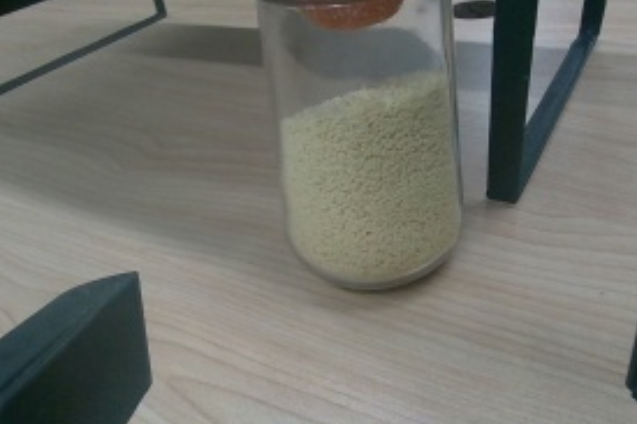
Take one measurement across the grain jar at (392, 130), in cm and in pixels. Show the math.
True size ≈ 5.4 cm
Endpoints: (279, 136), (458, 127)
Size in the image = √((458 - 279)² + (136 - 127)²) = 179 px
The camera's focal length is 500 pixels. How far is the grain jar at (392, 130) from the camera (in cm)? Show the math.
Distance = focal length · true size / size in the image = 500 · 5.4 / 179 = 15.1 cm
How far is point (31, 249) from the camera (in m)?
0.224
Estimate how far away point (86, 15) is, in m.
0.530
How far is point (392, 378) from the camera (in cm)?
15.2
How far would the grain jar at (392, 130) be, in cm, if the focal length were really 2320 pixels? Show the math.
Distance = focal length · true size / size in the image = 2320 · 5.4 / 179 = 70.0 cm
